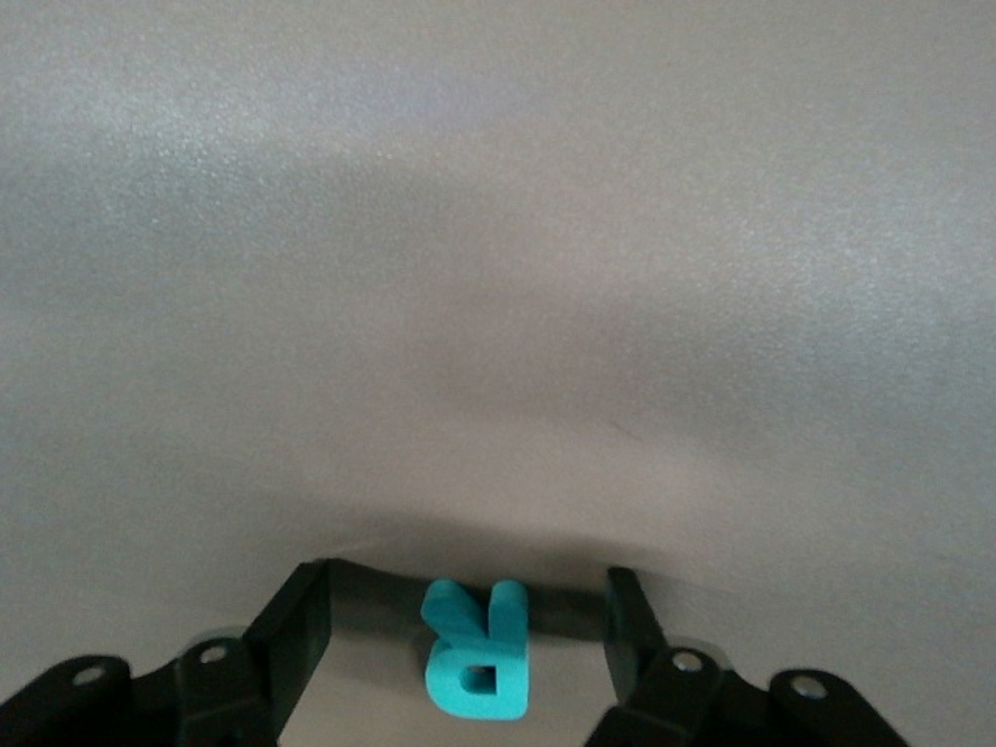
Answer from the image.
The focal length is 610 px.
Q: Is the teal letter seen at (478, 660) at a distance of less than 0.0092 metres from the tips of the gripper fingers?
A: no
